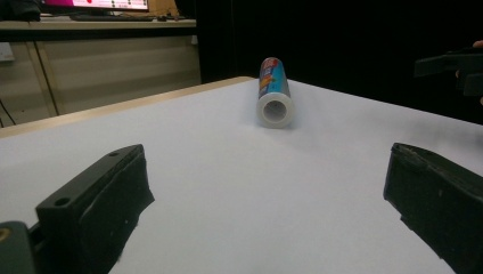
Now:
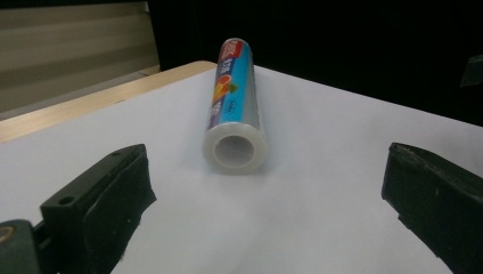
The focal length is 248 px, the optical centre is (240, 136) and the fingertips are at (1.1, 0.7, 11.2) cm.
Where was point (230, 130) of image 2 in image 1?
[273, 97]
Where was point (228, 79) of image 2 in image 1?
[270, 76]
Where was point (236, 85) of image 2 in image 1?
[276, 79]
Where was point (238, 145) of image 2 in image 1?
[277, 107]
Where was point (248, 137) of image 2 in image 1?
[284, 102]
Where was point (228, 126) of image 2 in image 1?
[272, 94]
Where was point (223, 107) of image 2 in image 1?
[269, 87]
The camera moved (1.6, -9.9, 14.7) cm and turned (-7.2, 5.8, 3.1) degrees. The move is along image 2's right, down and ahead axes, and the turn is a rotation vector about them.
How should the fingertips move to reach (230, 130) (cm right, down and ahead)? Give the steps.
Match in image 1: (273, 97)
Lens distortion: small
With the camera's turn undone = (273, 97) rotated by (7.2, -5.8, -3.1) degrees = (245, 64)
Disparity in y = 64 - 130 = -66 px
Pixels from centre = 64 - 136 = -72 px
Depth = (focal length * move down - pixels from centre * move ahead) / disparity = (248 * (-9.9) - (-72) * 14.7) / (-66) = (-2455.2 - (-1058.4)) / (-66) = -1396.8 / (-66) = 21.2 cm
Right of the camera = (x - centre x) * depth / focal length = (230 - 240) * 21.2 / 248 = -0.9 cm
Down from the camera = (y - centre y) * depth / focal length = (130 - 136) * 21.2 / 248 = -0.5 cm
From the fingertips = (right, down, depth) - fingertips = (-0.9, -0.5, 21.2) - (1.1, 0.7, 11.2) = (-2.0, -1.2, 10.0) cm
Is that point where the fingertips would close? no
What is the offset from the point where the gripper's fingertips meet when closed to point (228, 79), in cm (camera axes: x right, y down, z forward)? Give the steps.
Match in image 1: (270, 76)
Lens distortion: small
With the camera's turn undone = (270, 76) rotated by (7.2, -5.8, -3.1) degrees = (241, 41)
Disparity in y = 41 - 79 = -38 px
Pixels from centre = 41 - 136 = -95 px
Depth = (focal length * move down - pixels from centre * move ahead) / disparity = (248 * (-9.9) - (-95) * 14.7) / (-38) = (-2455.2 - (-1396.5)) / (-38) = -1058.7 / (-38) = 27.9 cm
Right of the camera = (x - centre x) * depth / focal length = (228 - 240) * 27.9 / 248 = -1.3 cm
Down from the camera = (y - centre y) * depth / focal length = (79 - 136) * 27.9 / 248 = -6.4 cm
From the fingertips = (right, down, depth) - fingertips = (-1.3, -6.4, 27.9) - (1.1, 0.7, 11.2) = (-2.4, -7.1, 16.7) cm
Is that point where the fingertips would close? no
